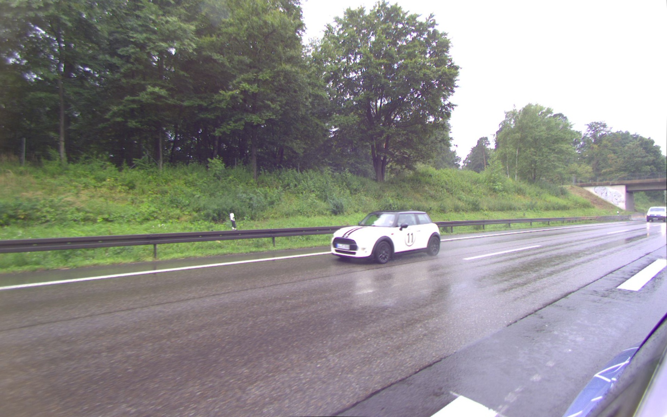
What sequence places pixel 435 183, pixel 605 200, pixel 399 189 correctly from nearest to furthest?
pixel 399 189, pixel 435 183, pixel 605 200

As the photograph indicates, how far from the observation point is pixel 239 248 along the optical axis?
11.8 m

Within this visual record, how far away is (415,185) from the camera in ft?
98.8

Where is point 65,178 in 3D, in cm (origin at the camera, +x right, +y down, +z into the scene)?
(-1030, -98, 1350)

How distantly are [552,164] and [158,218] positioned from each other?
164 ft

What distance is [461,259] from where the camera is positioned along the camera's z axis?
9.75 meters

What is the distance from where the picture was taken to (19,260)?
8566mm

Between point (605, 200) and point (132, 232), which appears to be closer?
point (132, 232)

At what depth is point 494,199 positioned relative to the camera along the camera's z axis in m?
31.7

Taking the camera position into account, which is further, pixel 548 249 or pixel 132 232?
pixel 548 249

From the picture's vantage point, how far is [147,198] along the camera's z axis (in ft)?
47.2

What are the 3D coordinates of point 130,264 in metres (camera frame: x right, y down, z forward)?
(-5.32, 1.55, 9.26)

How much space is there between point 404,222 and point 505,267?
2753 millimetres

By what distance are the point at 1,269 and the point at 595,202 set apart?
218 ft

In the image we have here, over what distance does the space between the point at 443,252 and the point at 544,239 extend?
8007 millimetres

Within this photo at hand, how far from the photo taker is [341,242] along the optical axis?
10046mm

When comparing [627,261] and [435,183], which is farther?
[435,183]

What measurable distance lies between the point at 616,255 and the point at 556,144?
4432 cm

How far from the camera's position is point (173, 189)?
49.8 feet

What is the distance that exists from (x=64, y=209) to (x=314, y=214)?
395 inches

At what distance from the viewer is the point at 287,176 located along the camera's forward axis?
20.8m

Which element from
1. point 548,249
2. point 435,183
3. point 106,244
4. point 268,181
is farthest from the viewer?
point 435,183

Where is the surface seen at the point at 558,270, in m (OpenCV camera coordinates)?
(5.40, 1.49, 8.12)
